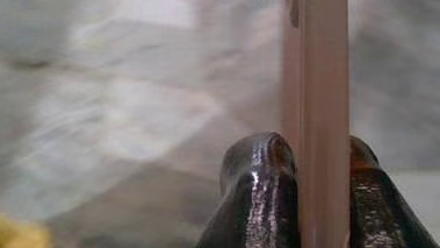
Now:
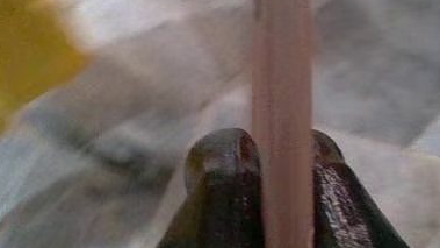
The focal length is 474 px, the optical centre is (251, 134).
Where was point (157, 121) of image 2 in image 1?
hidden
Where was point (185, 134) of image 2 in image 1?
hidden
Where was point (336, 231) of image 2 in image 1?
on the gripper
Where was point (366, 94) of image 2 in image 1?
[419, 125]
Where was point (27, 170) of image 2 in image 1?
out of view
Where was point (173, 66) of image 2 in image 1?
[215, 151]
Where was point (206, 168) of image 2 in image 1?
on the gripper
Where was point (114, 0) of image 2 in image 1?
[138, 100]
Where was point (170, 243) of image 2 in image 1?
on the gripper
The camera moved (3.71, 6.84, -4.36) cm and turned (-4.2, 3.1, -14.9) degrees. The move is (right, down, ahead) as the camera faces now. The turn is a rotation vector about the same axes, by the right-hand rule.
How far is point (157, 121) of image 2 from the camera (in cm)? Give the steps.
Match in image 1: hidden, so can't triangulate
Estimated depth ≈ 79.6 cm
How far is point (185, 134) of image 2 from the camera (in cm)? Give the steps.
Match in image 1: hidden, so can't triangulate
Estimated depth ≈ 79.7 cm
